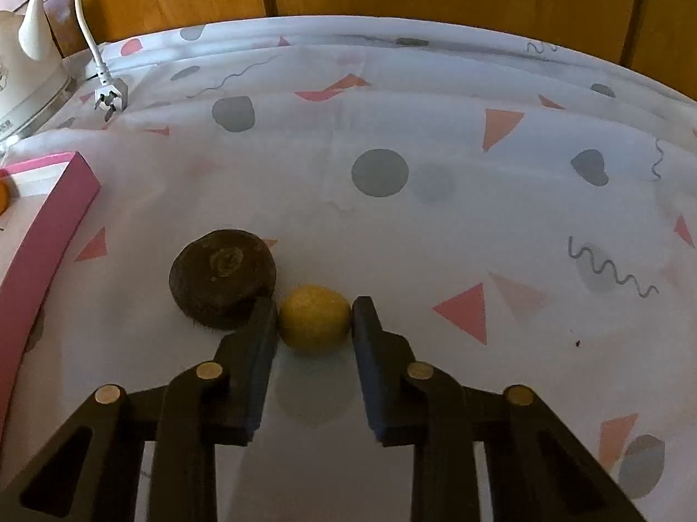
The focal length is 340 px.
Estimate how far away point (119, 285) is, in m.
0.14
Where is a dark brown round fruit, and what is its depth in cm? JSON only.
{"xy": [222, 276], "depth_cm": 12.3}
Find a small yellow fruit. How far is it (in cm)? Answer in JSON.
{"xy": [314, 316], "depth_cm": 10.9}
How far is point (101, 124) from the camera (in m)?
0.26
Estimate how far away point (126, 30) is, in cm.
34.1
